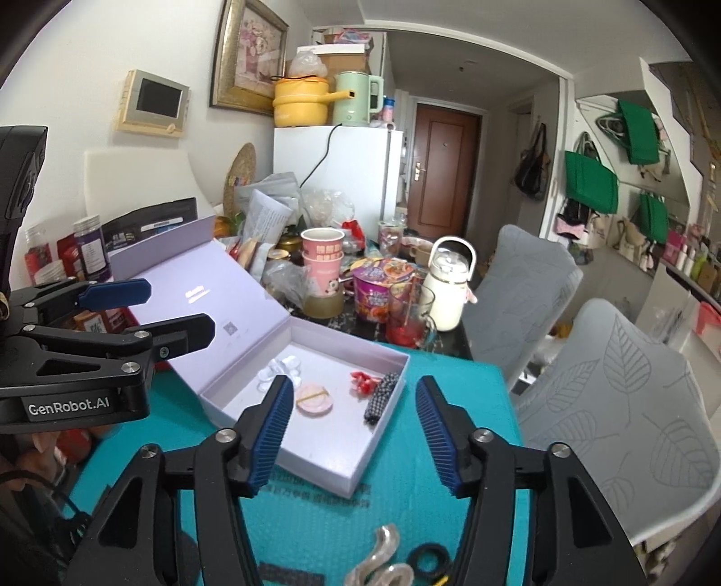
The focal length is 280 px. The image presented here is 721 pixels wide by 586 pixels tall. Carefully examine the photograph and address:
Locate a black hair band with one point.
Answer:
(431, 559)

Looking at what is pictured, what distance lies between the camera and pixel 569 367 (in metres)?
0.39

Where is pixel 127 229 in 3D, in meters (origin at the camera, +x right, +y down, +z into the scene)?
(-0.420, -0.145, 0.371)

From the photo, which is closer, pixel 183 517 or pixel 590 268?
pixel 183 517

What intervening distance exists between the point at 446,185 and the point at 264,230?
11.810 feet

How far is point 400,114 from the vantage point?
3001 millimetres

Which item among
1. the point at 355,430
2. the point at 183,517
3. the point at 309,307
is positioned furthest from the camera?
the point at 309,307

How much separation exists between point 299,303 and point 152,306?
0.919 feet

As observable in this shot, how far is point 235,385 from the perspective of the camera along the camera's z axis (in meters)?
0.38

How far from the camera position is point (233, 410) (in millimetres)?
361

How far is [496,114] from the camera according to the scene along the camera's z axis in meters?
2.54

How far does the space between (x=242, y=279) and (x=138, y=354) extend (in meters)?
0.41

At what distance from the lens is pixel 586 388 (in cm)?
34.3

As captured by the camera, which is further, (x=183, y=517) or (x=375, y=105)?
(x=375, y=105)

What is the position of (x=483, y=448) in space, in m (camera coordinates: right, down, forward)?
(0.037, 0.041, 0.066)

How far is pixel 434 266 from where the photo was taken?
54.2cm

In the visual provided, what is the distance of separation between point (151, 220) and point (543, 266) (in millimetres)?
949

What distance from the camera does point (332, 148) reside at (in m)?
0.93
